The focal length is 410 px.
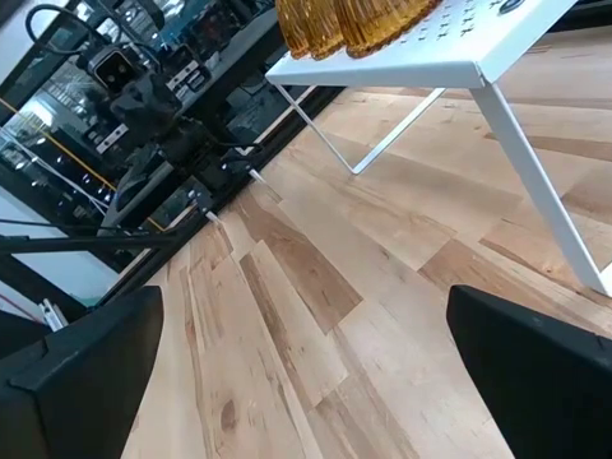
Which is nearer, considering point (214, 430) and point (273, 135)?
point (214, 430)

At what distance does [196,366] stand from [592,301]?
1.184 feet

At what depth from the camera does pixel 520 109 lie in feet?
1.255

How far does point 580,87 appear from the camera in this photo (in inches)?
13.83

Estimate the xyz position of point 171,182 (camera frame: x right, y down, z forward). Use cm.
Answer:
(-36.2, -12.5, 108.8)

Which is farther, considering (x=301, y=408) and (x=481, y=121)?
(x=481, y=121)

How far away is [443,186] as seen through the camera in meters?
0.379

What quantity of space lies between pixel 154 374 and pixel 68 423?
47.9 centimetres

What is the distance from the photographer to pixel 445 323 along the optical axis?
0.914 feet

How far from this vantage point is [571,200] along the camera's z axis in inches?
11.08

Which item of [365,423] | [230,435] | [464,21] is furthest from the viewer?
[230,435]

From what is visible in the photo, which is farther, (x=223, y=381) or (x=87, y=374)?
(x=223, y=381)

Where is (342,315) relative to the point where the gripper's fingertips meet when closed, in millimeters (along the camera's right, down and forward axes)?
(28, 53, 238)

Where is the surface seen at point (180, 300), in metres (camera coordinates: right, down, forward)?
(-0.185, 0.104, 0.595)

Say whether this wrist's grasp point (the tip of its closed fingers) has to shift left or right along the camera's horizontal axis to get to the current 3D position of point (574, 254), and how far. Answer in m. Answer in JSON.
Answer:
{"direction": "right", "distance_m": 0.130}

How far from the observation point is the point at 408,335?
0.952 ft

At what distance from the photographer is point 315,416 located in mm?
293

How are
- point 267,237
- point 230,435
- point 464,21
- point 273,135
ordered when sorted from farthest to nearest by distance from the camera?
point 273,135 > point 267,237 > point 230,435 > point 464,21

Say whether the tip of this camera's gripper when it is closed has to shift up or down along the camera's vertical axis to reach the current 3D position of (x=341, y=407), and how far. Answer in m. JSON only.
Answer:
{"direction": "down", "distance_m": 0.103}

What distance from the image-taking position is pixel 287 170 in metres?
0.664

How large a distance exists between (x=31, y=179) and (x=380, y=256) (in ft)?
11.818

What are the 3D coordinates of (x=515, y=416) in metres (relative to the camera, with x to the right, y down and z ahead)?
(0.042, 0.038, 0.087)

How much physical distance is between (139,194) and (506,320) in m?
1.115

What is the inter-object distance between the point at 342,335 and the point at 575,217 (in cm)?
17.7

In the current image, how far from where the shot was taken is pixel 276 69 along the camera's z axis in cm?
41.7

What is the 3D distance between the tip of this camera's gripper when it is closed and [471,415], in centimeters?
16.7

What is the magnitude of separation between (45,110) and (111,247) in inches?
117.03
